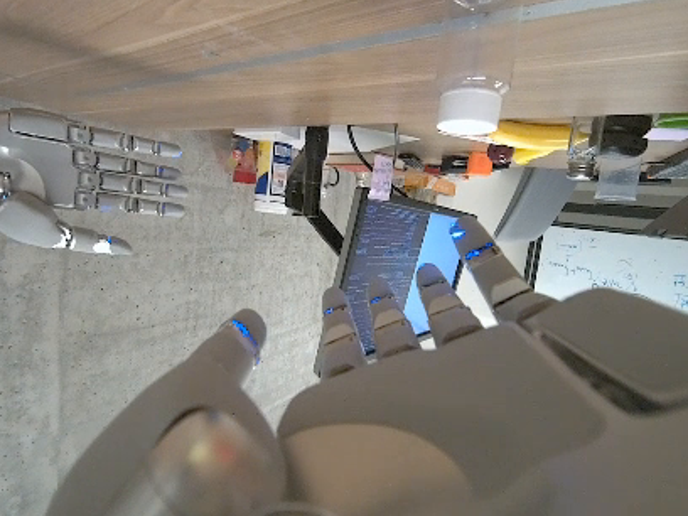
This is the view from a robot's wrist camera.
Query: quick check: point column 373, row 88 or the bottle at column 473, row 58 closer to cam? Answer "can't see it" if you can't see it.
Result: The bottle at column 473, row 58
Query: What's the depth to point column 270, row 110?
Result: 0.591 m
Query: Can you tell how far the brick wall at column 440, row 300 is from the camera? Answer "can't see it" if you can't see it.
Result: can't see it
